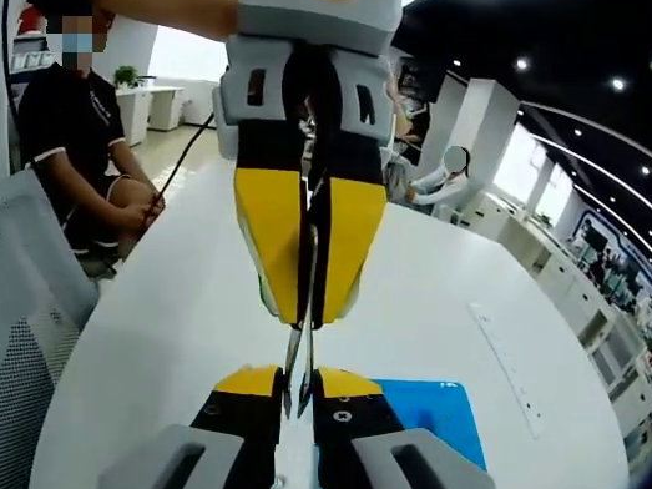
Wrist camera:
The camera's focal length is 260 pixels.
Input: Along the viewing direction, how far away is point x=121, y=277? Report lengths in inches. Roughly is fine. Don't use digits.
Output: nine inches
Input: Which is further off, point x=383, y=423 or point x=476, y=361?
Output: point x=476, y=361
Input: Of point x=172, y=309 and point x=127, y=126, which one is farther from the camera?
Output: point x=127, y=126
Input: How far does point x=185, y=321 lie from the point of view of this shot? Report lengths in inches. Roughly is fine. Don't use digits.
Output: nine inches
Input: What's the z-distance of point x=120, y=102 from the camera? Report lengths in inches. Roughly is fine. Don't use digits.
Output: eighty inches
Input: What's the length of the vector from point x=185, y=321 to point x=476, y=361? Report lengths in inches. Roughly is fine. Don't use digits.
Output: sixteen inches
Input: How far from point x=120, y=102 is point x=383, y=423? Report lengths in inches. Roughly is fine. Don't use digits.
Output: one hundred thirty-nine inches
